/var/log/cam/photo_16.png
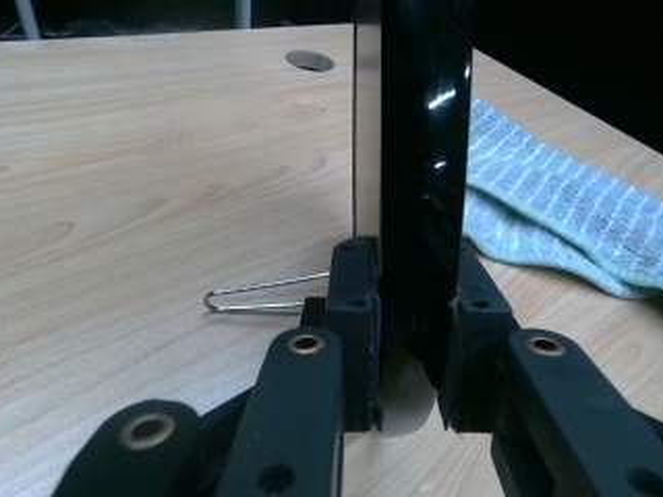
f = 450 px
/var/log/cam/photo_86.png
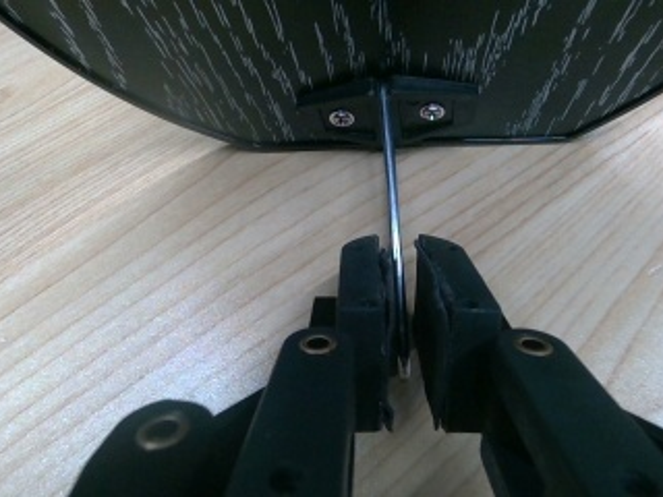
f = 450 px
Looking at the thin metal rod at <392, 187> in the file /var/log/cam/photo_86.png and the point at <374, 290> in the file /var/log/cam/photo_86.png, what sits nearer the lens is the point at <374, 290> in the file /var/log/cam/photo_86.png.
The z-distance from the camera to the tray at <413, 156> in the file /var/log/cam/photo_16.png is 7.2 cm.
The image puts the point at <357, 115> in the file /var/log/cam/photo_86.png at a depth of 10.0 cm.
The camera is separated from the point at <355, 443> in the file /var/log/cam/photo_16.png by 18.5 cm.
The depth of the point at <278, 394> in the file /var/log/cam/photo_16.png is 6.1 cm.
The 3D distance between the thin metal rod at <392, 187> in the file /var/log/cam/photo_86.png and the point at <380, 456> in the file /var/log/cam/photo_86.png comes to 5.9 cm.
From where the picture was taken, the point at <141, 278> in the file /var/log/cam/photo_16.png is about 22.8 cm away.
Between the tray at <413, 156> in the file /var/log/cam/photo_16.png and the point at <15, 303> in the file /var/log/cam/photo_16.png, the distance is 20.9 cm.
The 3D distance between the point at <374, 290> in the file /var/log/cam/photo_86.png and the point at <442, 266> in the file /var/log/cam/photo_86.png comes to 1.6 cm.
